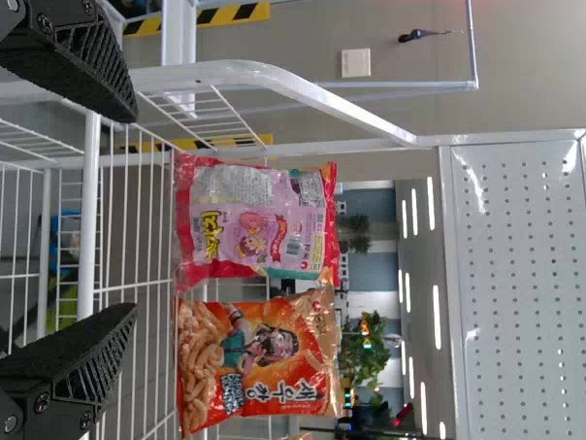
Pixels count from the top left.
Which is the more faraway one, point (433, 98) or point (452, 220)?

point (433, 98)

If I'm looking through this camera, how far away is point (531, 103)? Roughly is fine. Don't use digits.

one hundred forty-two centimetres

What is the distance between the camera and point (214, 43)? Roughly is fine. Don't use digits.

one hundred sixty-nine centimetres

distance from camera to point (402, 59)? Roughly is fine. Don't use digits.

one hundred fifty-two centimetres

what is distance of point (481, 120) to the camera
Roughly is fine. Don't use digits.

one hundred forty-five centimetres

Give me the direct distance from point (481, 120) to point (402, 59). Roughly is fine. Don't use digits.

thirty-nine centimetres

